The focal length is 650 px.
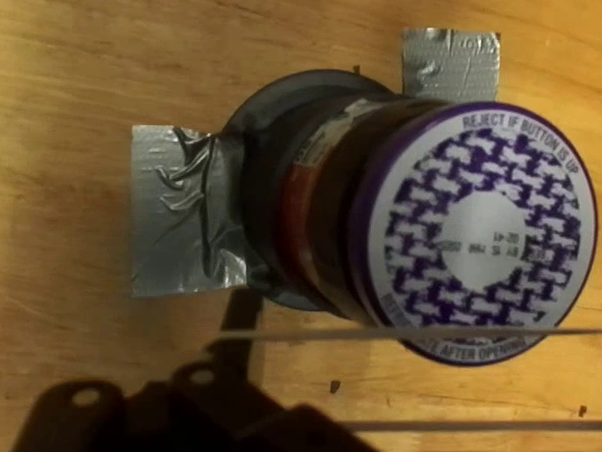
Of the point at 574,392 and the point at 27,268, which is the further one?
the point at 574,392

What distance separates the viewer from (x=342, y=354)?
298mm

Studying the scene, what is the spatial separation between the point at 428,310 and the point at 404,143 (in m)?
0.043

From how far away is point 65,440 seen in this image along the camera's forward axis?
0.098 meters

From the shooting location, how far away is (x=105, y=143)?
0.846 feet

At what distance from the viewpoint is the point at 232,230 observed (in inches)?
10.69

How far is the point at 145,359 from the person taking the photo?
0.272m

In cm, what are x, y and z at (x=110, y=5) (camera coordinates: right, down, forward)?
(-7.4, -8.5, 25.2)

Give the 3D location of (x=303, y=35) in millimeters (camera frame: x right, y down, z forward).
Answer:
(1, -80, 272)

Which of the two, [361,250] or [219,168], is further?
[219,168]

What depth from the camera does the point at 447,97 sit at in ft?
0.955

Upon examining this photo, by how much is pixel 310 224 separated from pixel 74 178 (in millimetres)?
111

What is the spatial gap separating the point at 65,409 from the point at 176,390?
18mm

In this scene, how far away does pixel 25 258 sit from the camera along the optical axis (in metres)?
0.256

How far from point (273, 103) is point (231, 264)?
69 mm

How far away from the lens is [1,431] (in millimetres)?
261

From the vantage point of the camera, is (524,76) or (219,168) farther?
(524,76)

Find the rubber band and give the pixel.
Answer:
[313,334]
